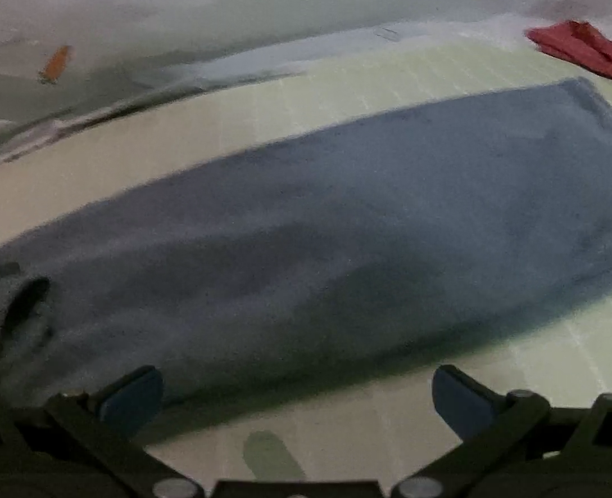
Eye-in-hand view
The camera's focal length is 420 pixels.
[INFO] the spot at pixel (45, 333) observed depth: 23 centimetres
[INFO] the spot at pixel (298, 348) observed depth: 20 centimetres
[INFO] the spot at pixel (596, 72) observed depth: 42 centimetres
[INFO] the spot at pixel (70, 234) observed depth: 31 centimetres
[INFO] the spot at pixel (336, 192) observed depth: 29 centimetres
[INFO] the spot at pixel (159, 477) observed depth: 6 centimetres
